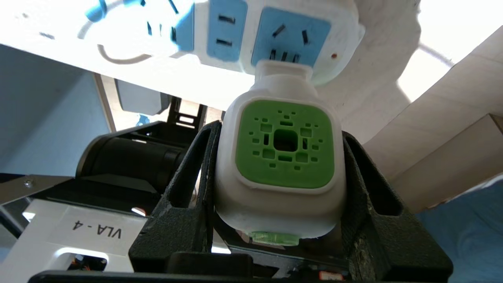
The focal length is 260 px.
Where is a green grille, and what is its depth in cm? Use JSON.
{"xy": [285, 142], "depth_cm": 10.8}
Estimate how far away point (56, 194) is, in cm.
35.7
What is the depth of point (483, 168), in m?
1.085
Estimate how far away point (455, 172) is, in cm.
119.7
